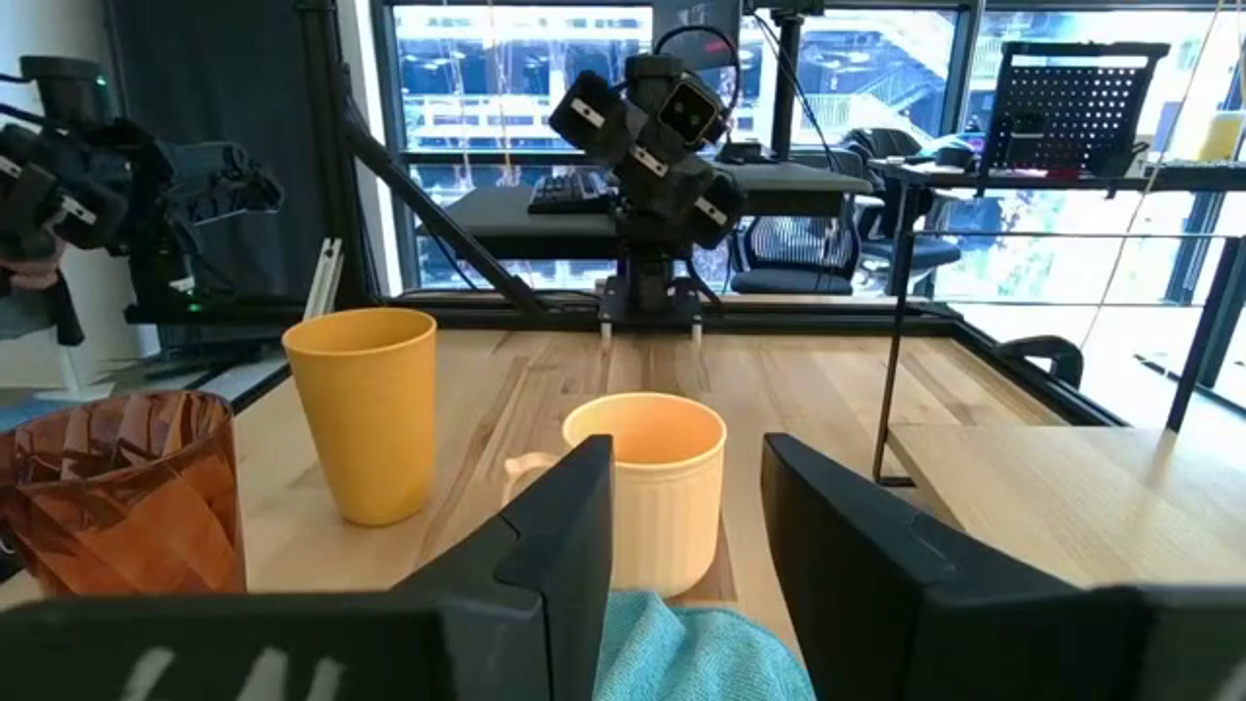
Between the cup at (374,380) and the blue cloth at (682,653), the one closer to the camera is the blue cloth.
